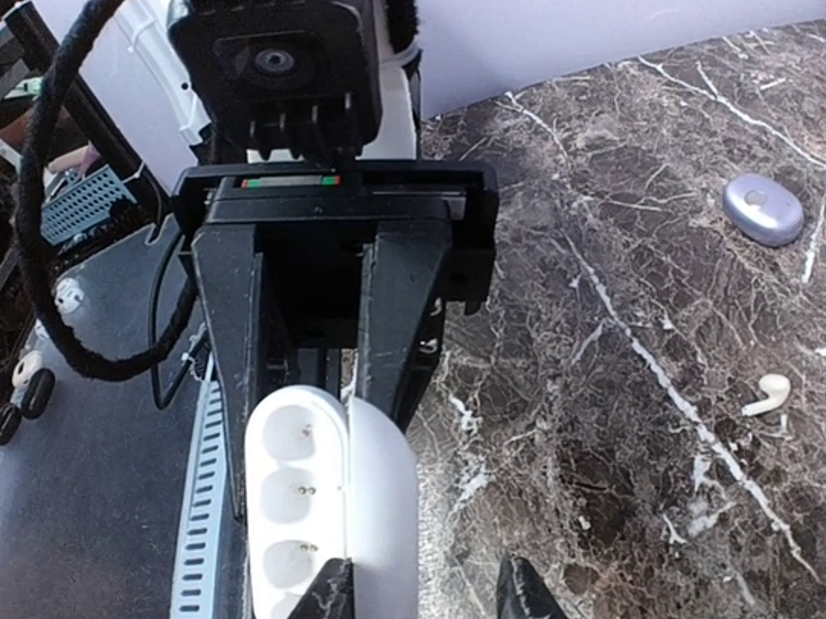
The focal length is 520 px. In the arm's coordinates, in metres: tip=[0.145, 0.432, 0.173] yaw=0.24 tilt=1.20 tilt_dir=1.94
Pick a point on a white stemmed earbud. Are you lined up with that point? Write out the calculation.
White stemmed earbud: pixel (776, 384)
Spot straight below the gripper: (426, 582)
Offset right in the image: about 0.151 m
Offset up in the image: about 0.108 m
Image right, in the arm's axes = (cos(yaw), sin(yaw)) = (cos(0.24), sin(0.24)) = (0.971, 0.238)
Image up, in the arm's axes = (-sin(yaw), cos(yaw)) = (-0.238, 0.971)
Move = offset right * image right + offset up * image up = 0.151 * (0.971, 0.238) + 0.108 * (-0.238, 0.971) = (0.121, 0.141) m
Goal = tip + move = (0.145, 0.432) + (0.121, 0.141) = (0.266, 0.573) m
Length of the move = sqrt(0.121^2 + 0.141^2) = 0.186 m
Lined up (within 0.02 m)? 0.186 >= 0.02, so no
